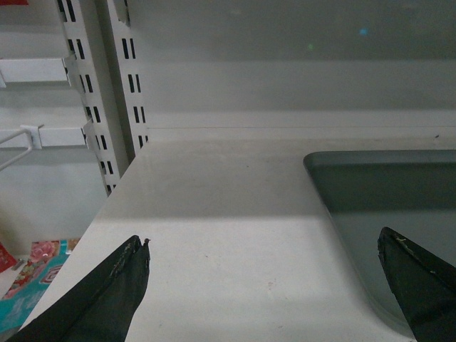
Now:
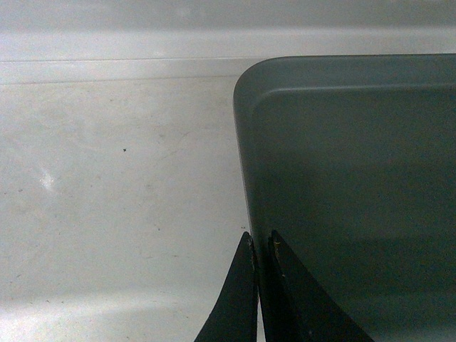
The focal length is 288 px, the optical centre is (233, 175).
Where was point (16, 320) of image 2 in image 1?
[211, 223]
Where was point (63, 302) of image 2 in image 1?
[233, 218]
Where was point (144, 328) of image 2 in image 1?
[281, 228]
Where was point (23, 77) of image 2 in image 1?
[181, 136]
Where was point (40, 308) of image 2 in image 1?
[222, 219]
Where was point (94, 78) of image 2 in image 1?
[220, 138]
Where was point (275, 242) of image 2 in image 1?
on the gripper
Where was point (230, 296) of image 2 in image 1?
on the gripper
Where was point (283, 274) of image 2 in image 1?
on the gripper
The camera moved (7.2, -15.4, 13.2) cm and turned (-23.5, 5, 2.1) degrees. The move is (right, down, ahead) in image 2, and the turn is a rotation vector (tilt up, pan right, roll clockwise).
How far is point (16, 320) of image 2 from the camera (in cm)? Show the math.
Match in image 1: (211, 223)
Lens distortion: small
Corrected for the turn = (211, 223) rotated by (23.5, -5, -2.1) degrees = (184, 104)
Parallax in y = 104 - 320 = -216 px
Pixels from centre = 104 - 175 = -71 px
Depth = (focal length · move down - pixels from centre · move ahead) / parallax = (288 · (-15.4) - (-71) · 13.2) / (-216) = (-4435.2 - (-937.2)) / (-216) = -3498 / (-216) = 16.2 cm
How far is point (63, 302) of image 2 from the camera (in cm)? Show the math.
Match in image 1: (233, 218)
Lens distortion: small
Corrected for the turn = (233, 218) rotated by (23.5, -5, -2.1) degrees = (207, 98)
Parallax in y = 98 - 302 = -204 px
Pixels from centre = 98 - 175 = -77 px
Depth = (focal length · move down - pixels from centre · move ahead) / parallax = (288 · (-15.4) - (-77) · 13.2) / (-204) = (-4435.2 - (-1016.4)) / (-204) = -3418.8 / (-204) = 16.8 cm
